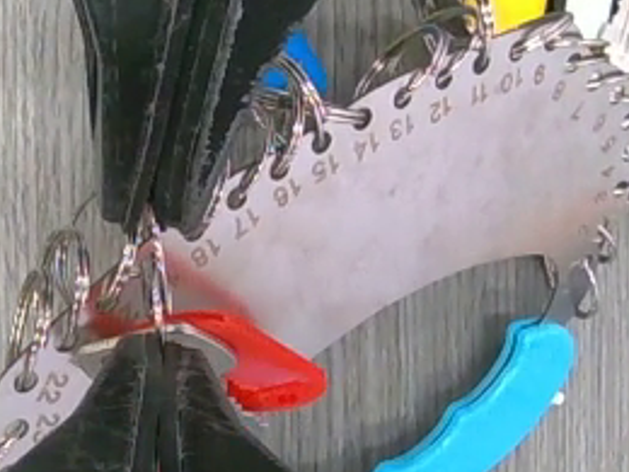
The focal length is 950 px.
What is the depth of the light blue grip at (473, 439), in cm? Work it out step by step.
Physical size ≈ 1.8 cm
Opposite edges: (445, 412), (497, 462)
Size in pixels = sqrt((497 - 445)^2 + (462 - 412)^2) = 72 px
Depth = focal length * physical size / size in pixels = 950 * 1.8 / 72 = 23.8 cm
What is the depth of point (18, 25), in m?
0.227
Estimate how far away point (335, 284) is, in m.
0.191
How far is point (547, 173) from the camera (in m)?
0.211
